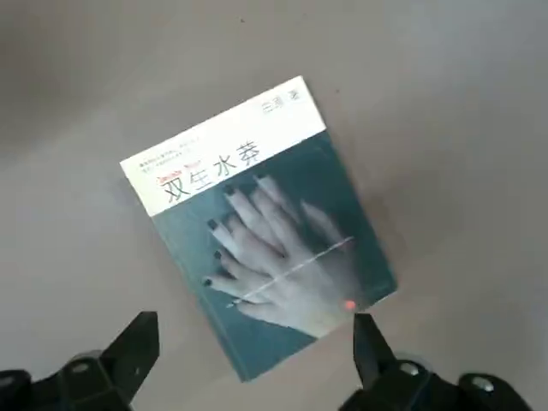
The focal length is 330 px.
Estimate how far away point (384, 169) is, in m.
0.305
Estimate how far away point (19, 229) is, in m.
0.300
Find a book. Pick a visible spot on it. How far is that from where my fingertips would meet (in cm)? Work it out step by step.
Where the fingertips would meet: pixel (258, 318), depth ≈ 15.6 cm
Book: pixel (250, 200), depth ≈ 28.2 cm
Ahead = object depth - fingertip depth = 28.2 - 15.6 = 12.6 cm
Right of the fingertips ≈ -1.3 cm
Down from the fingertips ≈ -5.9 cm
Total distance = √(ahead² + right² + down²) = √(12.6² + (-1.3)² + (-5.9)²) = 14.0 cm
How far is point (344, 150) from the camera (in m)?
0.302
